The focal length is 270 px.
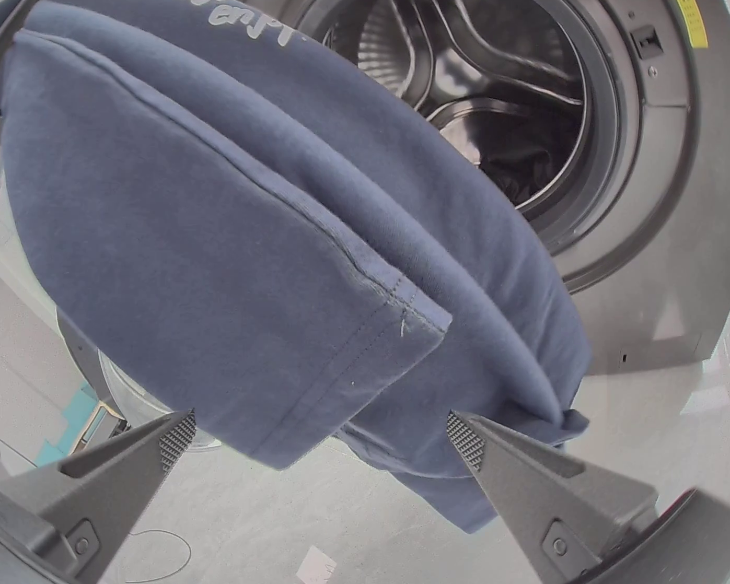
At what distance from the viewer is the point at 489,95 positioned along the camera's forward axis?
0.38 meters

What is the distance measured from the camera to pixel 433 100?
0.42m

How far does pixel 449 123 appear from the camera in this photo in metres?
0.45

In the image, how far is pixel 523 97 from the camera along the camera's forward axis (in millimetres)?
361

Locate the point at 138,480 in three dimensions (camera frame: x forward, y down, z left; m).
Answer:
(0.051, 0.056, 0.061)

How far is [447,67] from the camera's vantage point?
366 millimetres

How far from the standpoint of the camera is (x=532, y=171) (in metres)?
0.32

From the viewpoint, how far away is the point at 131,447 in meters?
0.05

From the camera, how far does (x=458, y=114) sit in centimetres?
42.6

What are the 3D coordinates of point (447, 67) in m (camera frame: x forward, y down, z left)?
(0.367, -0.365, -0.152)

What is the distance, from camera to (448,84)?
0.39 m

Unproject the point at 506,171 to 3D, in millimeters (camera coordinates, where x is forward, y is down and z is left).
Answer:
(340, -160, -198)
